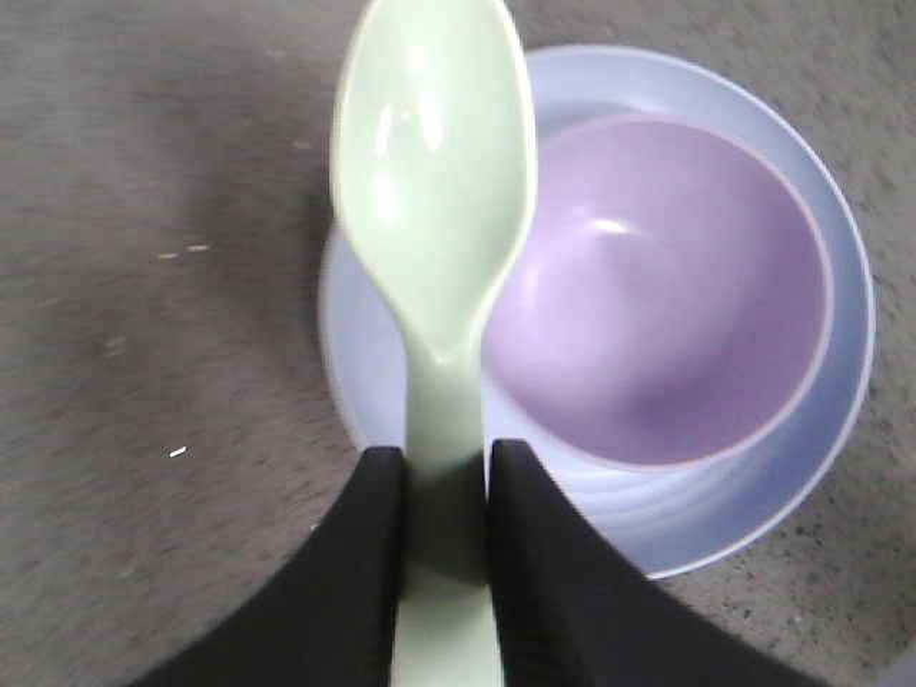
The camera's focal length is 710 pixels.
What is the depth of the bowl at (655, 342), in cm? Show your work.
Real size ≈ 13.2 cm
Opposite edges: (619, 465), (717, 133)
Apparent size = sqrt((717 - 619)^2 + (465 - 133)^2) = 346 px
Distance = focal length * real size / apparent size = 710 * 13.2 / 346 = 27.1 cm
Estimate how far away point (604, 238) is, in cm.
30.5
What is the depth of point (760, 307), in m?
0.284
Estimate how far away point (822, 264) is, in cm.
26.3
